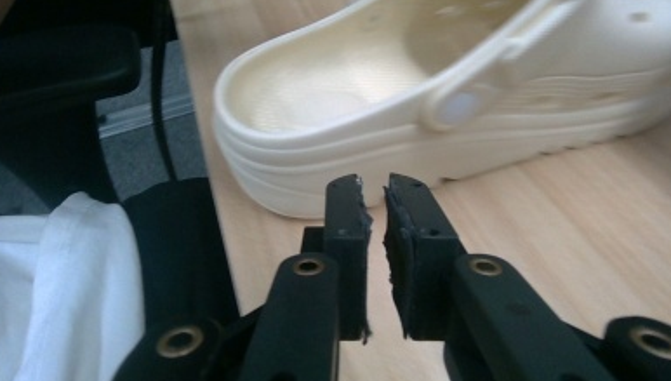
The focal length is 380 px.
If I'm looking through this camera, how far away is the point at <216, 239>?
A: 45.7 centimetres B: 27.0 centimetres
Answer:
B
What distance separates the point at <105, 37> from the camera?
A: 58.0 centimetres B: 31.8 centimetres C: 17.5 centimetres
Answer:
B
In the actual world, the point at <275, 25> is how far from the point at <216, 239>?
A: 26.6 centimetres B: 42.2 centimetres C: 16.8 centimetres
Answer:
C
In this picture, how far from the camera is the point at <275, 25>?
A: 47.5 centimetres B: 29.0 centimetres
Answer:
B
